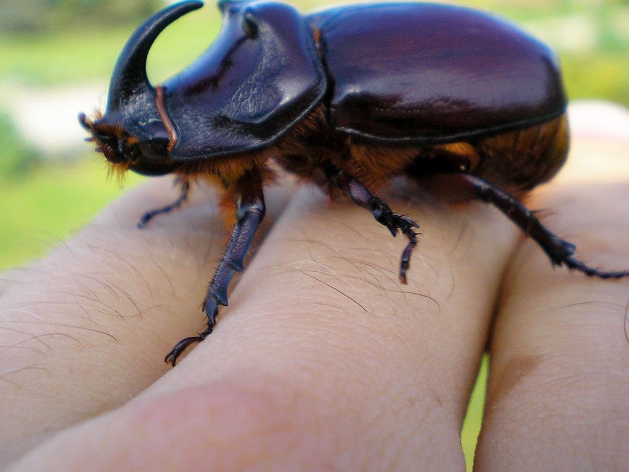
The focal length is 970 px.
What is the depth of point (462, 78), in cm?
7.7
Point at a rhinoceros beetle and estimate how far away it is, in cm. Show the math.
Position in the image: (342, 112)
Endpoints: (79, 116), (564, 116)
Size in pixels = 564 − 79 = 485 px
Real size ≈ 3.9 cm
Depth = focal length × real size ÷ size in pixels = 970 × 3.9 ÷ 485 = 7.8 cm
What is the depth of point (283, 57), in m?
0.078
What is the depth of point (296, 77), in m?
0.077
